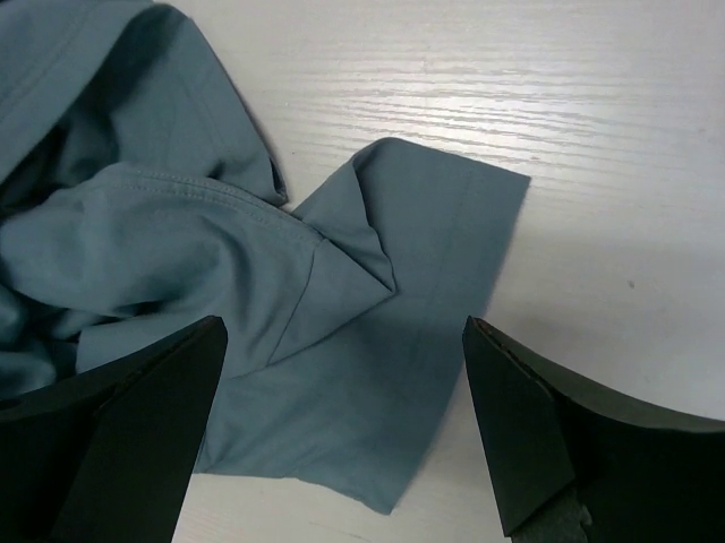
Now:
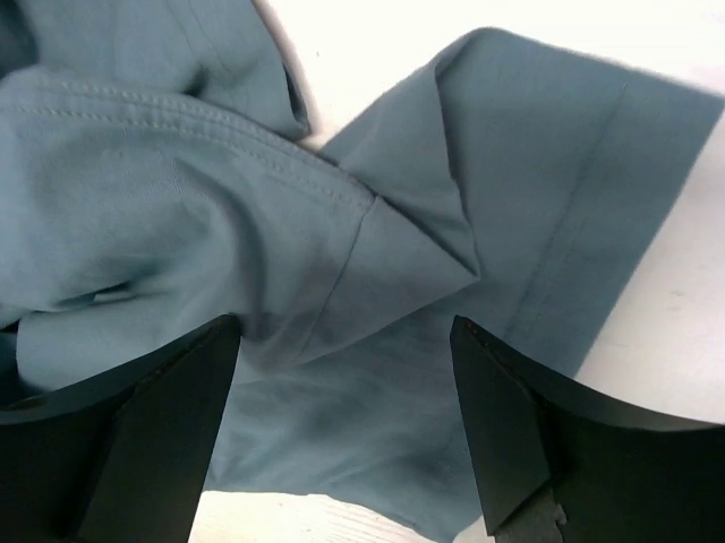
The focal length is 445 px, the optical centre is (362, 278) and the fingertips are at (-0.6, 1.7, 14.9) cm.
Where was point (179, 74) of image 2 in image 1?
[206, 165]
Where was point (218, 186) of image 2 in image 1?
[225, 232]
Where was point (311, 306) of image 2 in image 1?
[283, 314]
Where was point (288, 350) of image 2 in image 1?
[266, 348]
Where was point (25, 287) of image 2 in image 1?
[98, 296]
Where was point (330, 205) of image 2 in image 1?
[295, 243]
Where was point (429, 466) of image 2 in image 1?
[373, 445]
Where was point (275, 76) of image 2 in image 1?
[265, 166]
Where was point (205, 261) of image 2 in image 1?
[214, 281]
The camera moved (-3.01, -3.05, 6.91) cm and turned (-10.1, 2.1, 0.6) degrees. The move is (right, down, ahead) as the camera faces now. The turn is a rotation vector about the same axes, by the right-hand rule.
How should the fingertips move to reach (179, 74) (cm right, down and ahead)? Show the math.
Same point in image 1: (206, 165)
Lens distortion: small
Without the rotation = (206, 165) rotated by (10.1, -2.1, -0.6) degrees = (175, 76)
Parallax in x = 175 - 179 = -4 px, too small to triangulate
Estimated depth ≈ 14.0 cm
Right of the camera = (x - centre x) · depth / focal length = (179 - 362) · 14.0 / 445 = -5.8 cm
Down from the camera = (y - centre y) · depth / focal length = (74 - 278) · 14.0 / 445 = -6.4 cm
Offset = (right, down, depth) - fingertips = (-5.8, -6.4, 14.0) - (-0.6, 1.7, 14.9) = (-5.2, -8.1, -0.9) cm
Would closing now pinch that exact spot? no
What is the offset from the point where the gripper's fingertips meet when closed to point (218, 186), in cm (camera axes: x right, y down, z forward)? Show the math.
Same point in image 1: (225, 232)
Lens distortion: small
Without the rotation = (225, 232) rotated by (10.1, -2.1, -0.6) degrees = (201, 151)
Parallax in y = 151 - 186 = -35 px
Pixels from centre = 151 - 278 = -127 px
Depth = (focal length · move down - pixels from centre · move ahead) / parallax = (445 · (-3.05) - (-127) · 6.91) / (-35) = (-1357.25 - (-877.57)) / (-35) = -479.68 / (-35) = 13.7 cm
Right of the camera = (x - centre x) · depth / focal length = (218 - 362) · 13.7 / 445 = -4.4 cm
Down from the camera = (y - centre y) · depth / focal length = (186 - 278) · 13.7 / 445 = -2.8 cm
Offset = (right, down, depth) - fingertips = (-4.4, -2.8, 13.7) - (-0.6, 1.7, 14.9) = (-3.8, -4.5, -1.2) cm
Would closing now pinch that exact spot? no
